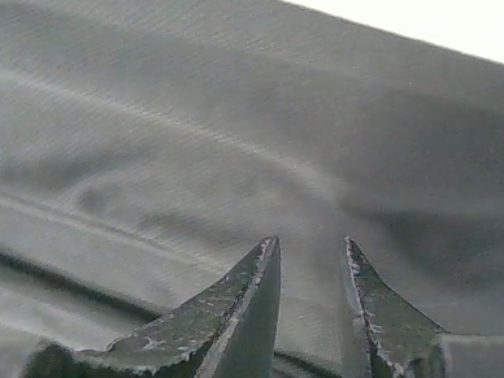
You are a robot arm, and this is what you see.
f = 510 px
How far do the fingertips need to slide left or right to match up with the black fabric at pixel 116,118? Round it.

7 cm left.

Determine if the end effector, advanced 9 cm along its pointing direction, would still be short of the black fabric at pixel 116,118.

Nope.

